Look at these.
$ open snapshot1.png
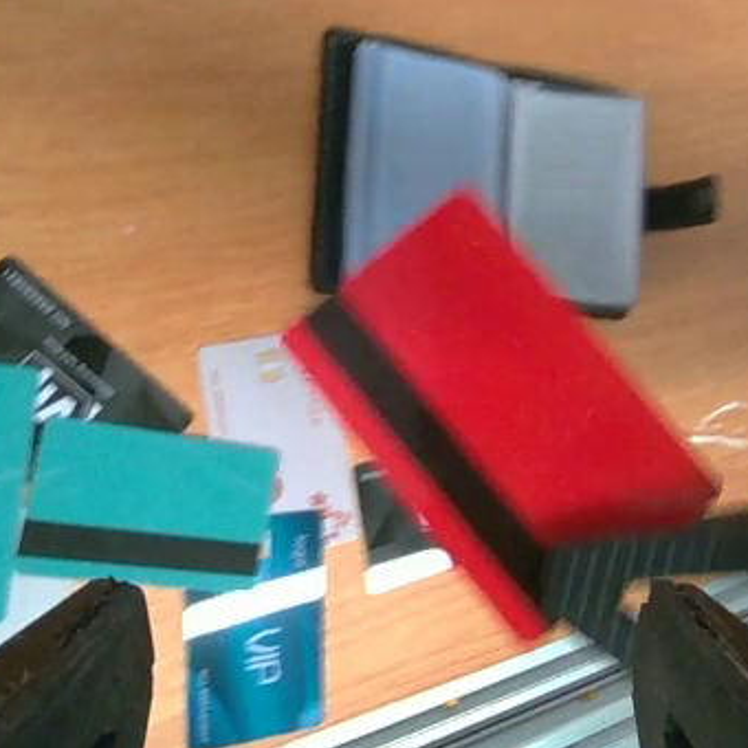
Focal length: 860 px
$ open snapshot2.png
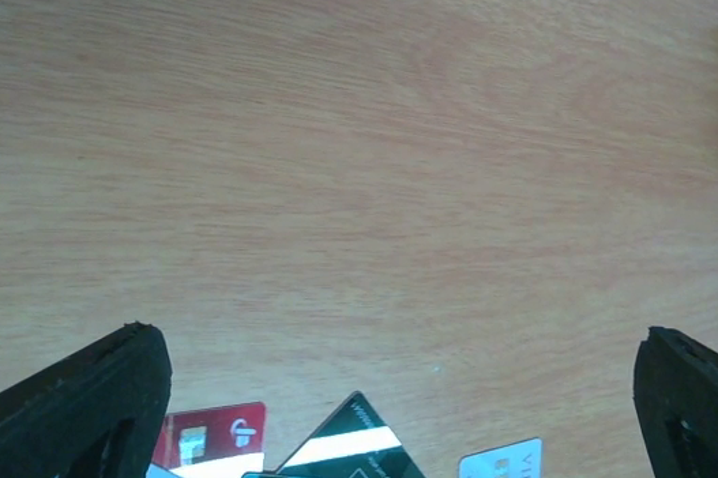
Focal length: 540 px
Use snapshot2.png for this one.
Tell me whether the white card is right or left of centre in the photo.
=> right
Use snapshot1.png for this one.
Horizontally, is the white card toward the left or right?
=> left
